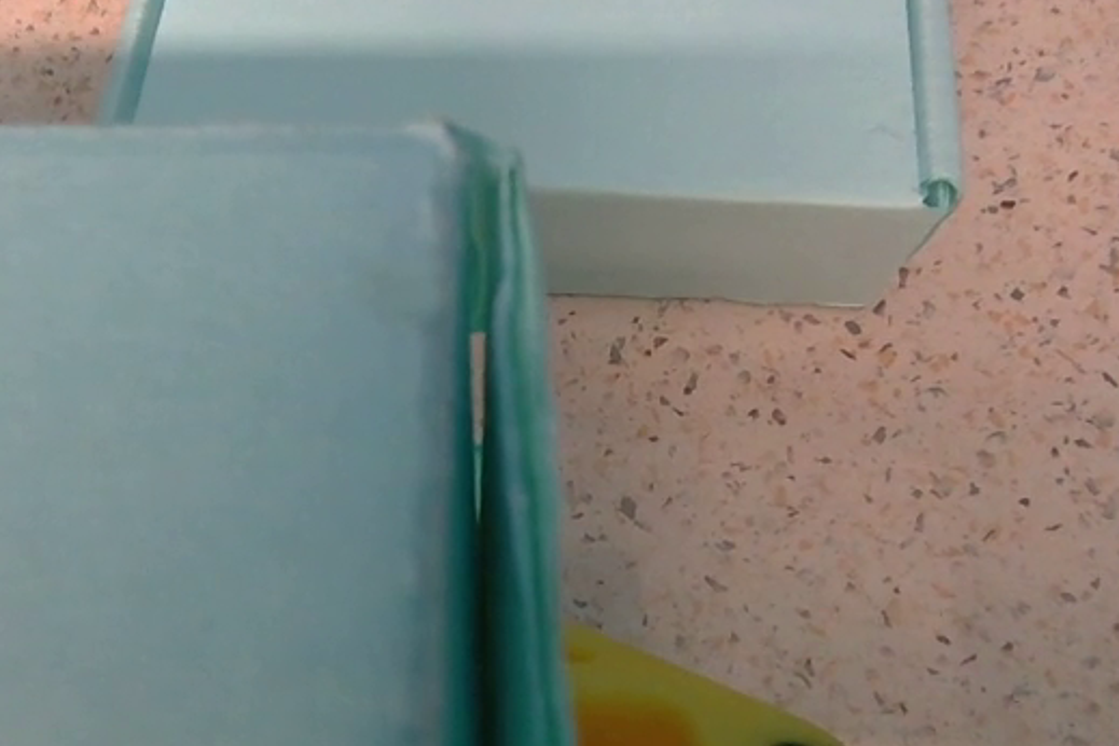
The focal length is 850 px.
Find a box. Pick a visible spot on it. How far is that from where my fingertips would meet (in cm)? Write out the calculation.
Where the fingertips would meet: pixel (472, 654), depth ≈ 9.3 cm
Box: pixel (688, 9), depth ≈ 15.0 cm
Forward = object depth - fingertip depth = 15.0 - 9.3 = 5.7 cm
Right of the fingertips ≈ 4.0 cm
Down from the fingertips ≈ -9.4 cm
Total distance = √(forward² + right² + down²) = √(5.7² + 4.0² + (-9.4)²) = 11.7 cm
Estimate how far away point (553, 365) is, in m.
0.175
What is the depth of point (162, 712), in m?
0.055
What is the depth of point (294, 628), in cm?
5.9
